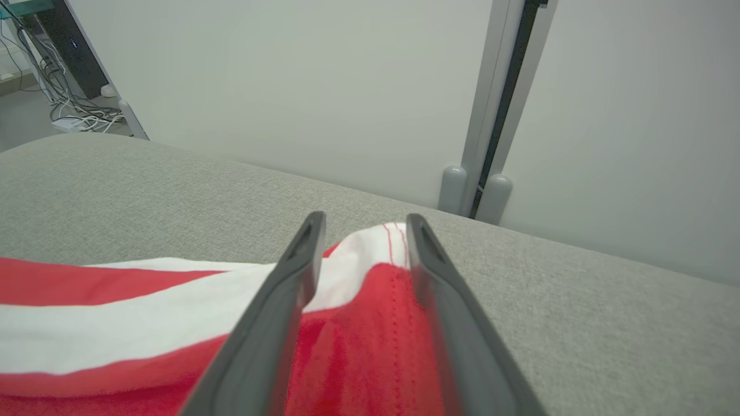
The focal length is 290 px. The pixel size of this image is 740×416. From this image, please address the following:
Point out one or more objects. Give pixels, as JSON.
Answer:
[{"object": "grey wall post", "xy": [491, 115]}]

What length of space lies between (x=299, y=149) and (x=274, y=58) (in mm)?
184

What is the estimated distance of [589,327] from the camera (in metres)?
0.158

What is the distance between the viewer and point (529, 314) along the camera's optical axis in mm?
164

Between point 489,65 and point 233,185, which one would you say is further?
point 489,65

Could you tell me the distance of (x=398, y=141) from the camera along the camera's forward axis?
468mm

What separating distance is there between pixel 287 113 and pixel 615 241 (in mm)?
580

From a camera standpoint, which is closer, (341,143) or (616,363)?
(616,363)

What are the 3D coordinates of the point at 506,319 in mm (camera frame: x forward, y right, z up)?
(161, 80, -66)

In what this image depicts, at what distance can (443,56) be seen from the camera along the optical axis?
1.120 ft

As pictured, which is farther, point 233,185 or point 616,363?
point 233,185

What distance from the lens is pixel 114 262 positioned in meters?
0.189

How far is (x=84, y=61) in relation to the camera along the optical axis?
1.443 metres

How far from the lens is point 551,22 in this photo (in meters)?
0.280

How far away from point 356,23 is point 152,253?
340 mm

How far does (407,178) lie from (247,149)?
388 millimetres

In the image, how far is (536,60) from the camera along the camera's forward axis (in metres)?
0.298

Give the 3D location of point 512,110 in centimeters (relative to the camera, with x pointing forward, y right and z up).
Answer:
(33.7, 17.4, 11.4)
